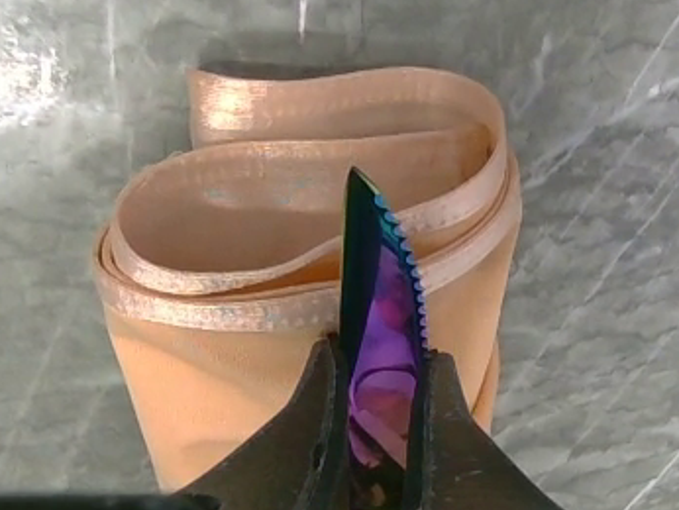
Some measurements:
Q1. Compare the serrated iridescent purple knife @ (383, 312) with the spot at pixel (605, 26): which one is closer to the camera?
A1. The serrated iridescent purple knife @ (383, 312).

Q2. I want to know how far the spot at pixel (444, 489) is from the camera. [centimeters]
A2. 7.8 cm.

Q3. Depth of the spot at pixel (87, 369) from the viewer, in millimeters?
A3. 194 mm.

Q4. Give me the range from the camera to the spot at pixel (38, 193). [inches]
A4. 6.6 in.

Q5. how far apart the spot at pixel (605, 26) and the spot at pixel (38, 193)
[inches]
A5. 5.0 in.

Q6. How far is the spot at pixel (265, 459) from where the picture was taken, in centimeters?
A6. 8.9 cm.

